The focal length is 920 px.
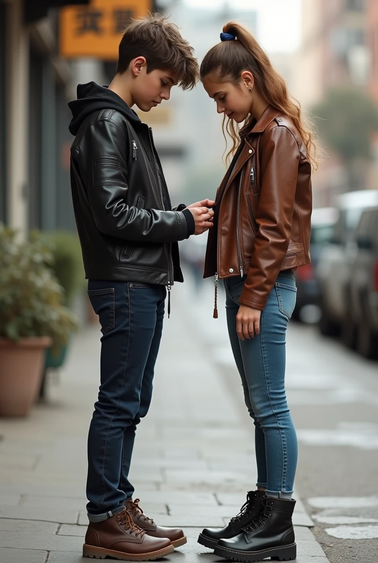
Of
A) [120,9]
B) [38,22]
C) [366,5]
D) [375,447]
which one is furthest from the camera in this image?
[366,5]

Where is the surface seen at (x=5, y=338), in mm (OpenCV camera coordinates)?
(-1348, 421, 6754)

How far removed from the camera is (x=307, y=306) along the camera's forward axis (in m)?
19.3

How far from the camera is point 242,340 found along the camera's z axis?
3588mm

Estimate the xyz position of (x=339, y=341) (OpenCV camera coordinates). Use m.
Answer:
(2.34, 0.93, 14.35)

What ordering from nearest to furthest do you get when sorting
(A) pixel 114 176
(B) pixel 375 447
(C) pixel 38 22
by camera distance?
1. (A) pixel 114 176
2. (B) pixel 375 447
3. (C) pixel 38 22

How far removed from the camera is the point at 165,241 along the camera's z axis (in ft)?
11.4

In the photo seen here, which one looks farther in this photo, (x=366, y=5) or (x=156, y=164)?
(x=366, y=5)

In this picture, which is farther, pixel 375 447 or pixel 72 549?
pixel 375 447

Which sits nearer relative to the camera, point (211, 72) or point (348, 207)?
point (211, 72)

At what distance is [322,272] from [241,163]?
36.9 ft

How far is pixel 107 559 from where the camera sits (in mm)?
3535

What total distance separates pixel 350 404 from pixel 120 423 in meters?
5.25

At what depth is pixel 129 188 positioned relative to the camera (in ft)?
11.4

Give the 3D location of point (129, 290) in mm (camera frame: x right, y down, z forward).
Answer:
(-222, 32, 3461)

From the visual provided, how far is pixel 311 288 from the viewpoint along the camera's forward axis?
55.6ft

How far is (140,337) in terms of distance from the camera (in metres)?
3.50

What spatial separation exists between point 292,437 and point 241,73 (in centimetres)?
143

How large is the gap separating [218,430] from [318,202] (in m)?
67.4

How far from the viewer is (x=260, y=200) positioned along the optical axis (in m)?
3.50

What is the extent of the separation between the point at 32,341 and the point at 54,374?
103 inches

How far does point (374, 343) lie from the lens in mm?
11578

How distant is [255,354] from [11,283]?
3705 mm
